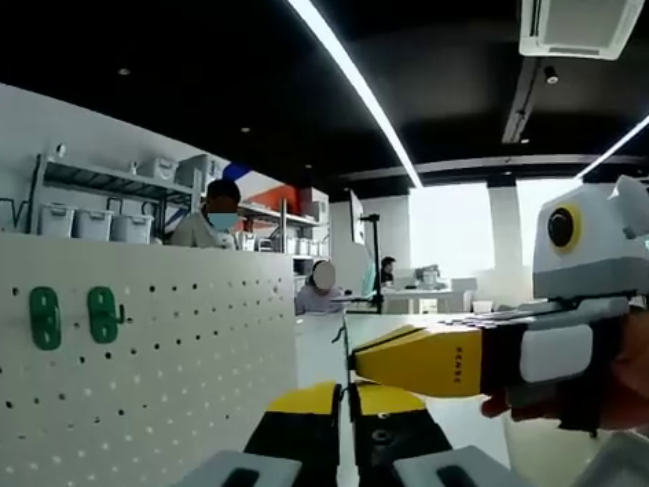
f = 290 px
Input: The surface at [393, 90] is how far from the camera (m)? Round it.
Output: 2.83m
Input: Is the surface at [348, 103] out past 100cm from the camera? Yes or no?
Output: yes
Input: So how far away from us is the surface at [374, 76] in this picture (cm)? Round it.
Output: 261cm
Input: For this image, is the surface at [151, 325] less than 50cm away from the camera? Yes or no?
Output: yes
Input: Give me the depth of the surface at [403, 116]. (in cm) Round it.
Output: 341cm
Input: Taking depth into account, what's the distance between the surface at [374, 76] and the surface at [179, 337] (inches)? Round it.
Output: 120in
